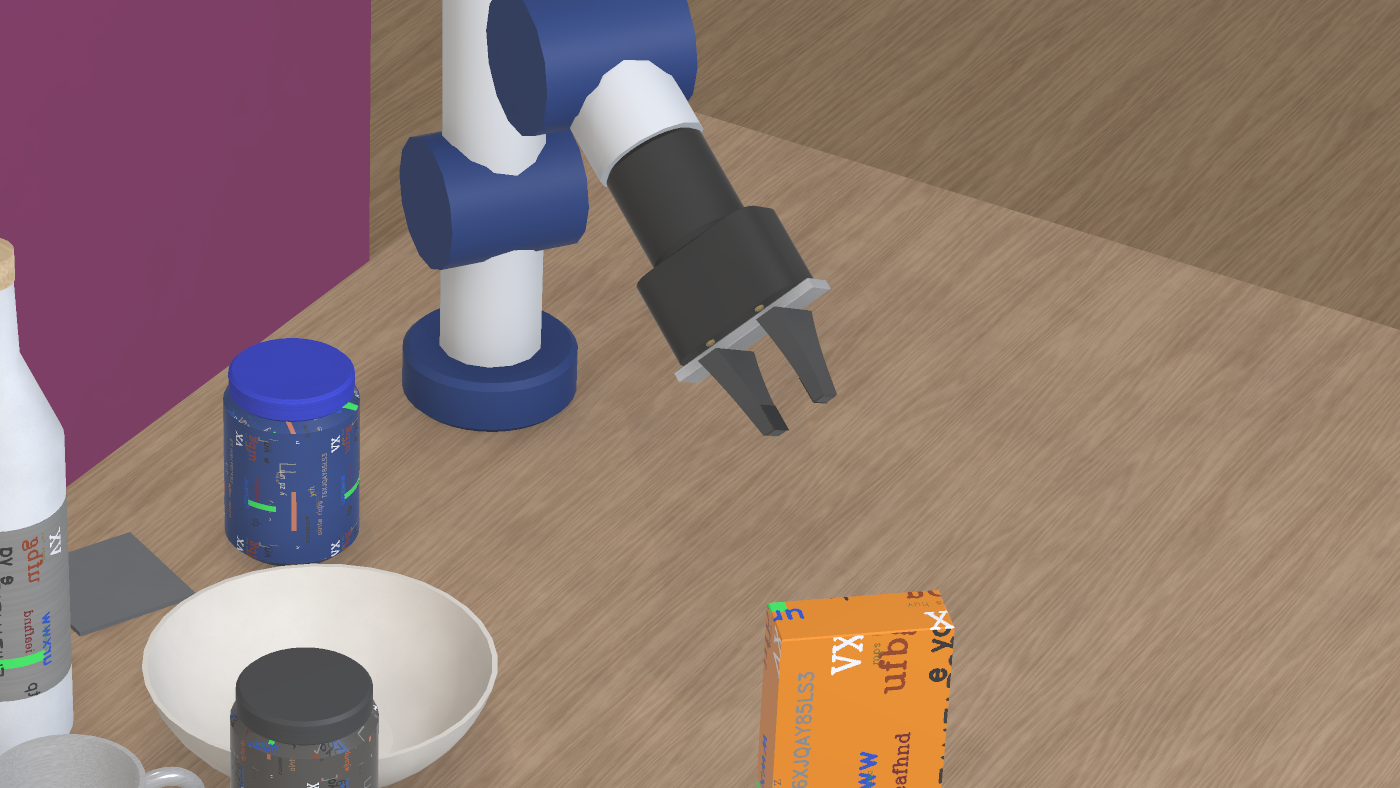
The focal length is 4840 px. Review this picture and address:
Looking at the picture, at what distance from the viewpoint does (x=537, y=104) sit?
261.2cm

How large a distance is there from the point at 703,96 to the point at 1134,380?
2062 mm

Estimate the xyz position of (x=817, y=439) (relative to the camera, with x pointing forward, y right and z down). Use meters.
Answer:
(2.973, 0.072, 0.028)

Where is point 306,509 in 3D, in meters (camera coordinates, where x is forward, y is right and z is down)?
(2.802, -0.228, 0.067)

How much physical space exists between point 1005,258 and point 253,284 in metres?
1.027

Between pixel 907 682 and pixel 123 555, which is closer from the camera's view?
pixel 907 682

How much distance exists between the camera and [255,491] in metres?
2.800

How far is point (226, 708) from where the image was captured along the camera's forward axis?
268.9cm

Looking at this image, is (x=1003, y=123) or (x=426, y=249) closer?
(x=426, y=249)

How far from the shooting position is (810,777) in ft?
8.369

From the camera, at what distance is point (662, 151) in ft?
8.518

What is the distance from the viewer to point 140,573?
2.811 m

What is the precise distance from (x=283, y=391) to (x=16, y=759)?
0.332 metres

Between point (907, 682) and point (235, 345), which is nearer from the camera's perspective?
point (907, 682)

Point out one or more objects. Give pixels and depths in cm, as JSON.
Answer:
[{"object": "bowl", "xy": [339, 612], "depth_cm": 273.2}]

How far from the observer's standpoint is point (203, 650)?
269.8 centimetres

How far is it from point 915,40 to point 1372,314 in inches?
27.46

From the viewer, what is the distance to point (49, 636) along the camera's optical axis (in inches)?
103.40
